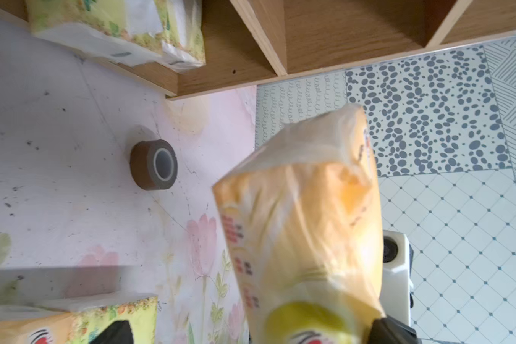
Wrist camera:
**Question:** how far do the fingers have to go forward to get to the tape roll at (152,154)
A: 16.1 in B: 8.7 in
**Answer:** B

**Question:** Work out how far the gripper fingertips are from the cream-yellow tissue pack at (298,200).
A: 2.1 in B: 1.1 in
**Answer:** A

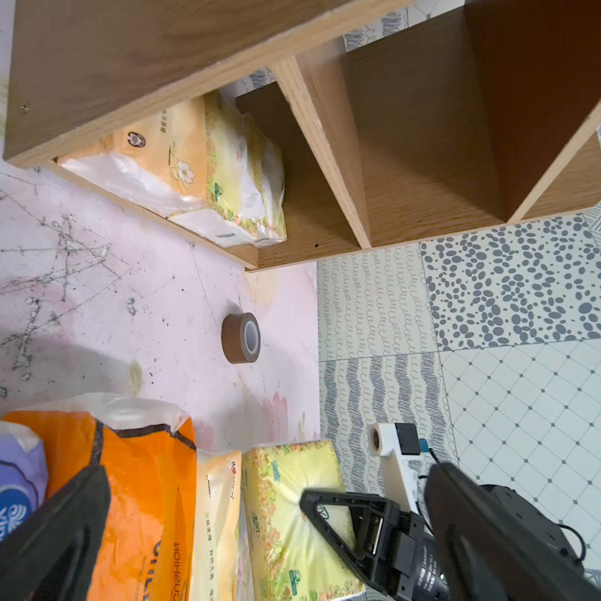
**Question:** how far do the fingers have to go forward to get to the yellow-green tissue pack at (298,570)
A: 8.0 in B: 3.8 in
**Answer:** B

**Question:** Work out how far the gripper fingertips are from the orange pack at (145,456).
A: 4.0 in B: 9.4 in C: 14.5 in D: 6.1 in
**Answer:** A

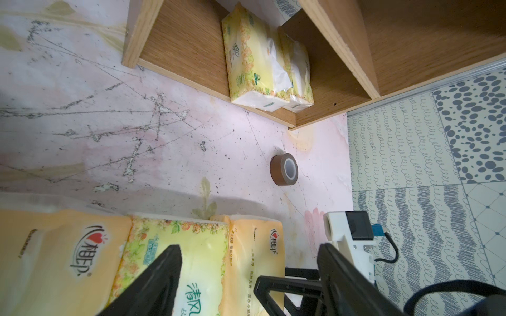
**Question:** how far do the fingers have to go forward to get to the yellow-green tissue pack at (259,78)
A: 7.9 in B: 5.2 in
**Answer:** A

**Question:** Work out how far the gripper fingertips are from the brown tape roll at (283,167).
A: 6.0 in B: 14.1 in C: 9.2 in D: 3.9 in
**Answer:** C

